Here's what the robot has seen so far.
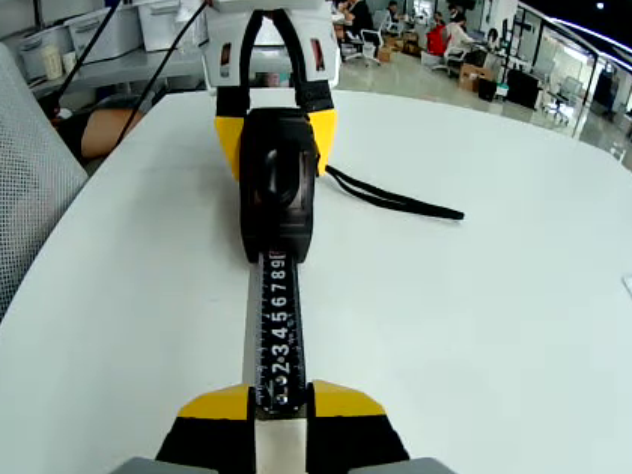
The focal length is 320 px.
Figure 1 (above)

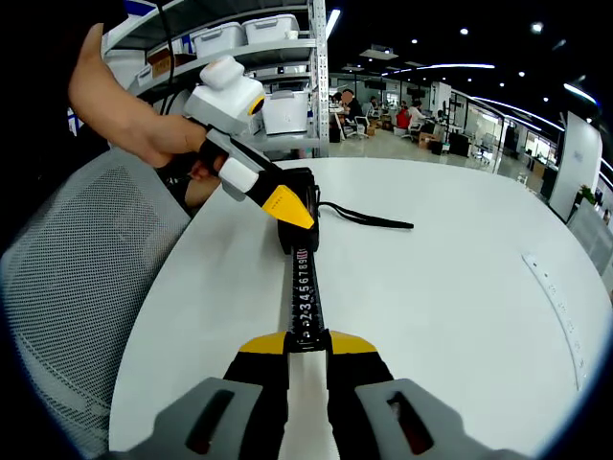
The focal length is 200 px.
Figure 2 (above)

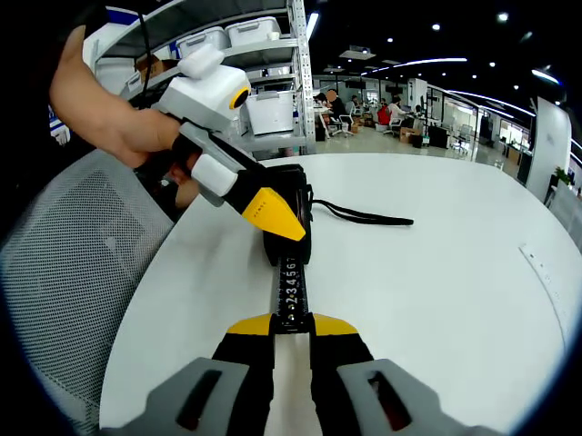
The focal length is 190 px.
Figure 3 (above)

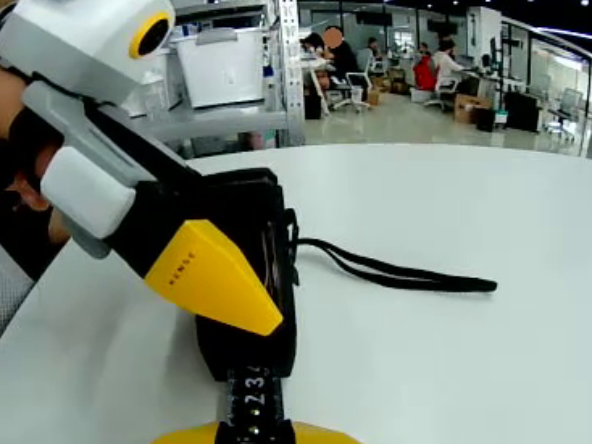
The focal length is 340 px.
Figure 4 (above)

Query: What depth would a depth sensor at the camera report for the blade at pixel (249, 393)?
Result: 12.1 centimetres
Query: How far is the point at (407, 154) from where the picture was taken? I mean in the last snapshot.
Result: 45.3 centimetres
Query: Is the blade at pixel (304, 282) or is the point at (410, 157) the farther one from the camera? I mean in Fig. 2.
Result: The point at (410, 157)
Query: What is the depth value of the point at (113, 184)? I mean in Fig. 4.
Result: 11.4 centimetres
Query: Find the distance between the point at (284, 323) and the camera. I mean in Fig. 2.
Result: 16.9 centimetres
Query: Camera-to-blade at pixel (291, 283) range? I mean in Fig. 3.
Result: 13.9 centimetres
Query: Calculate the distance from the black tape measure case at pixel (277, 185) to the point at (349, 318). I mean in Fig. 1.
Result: 8.8 centimetres
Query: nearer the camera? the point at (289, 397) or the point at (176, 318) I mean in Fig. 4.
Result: The point at (289, 397)
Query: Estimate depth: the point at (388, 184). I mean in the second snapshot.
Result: 39.2 centimetres
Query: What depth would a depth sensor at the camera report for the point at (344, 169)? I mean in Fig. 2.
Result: 46.4 centimetres
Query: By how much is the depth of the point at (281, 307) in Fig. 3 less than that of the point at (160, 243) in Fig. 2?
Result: 13.7 centimetres
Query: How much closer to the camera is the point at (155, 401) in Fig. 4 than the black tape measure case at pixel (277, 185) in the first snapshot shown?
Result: 3.8 centimetres
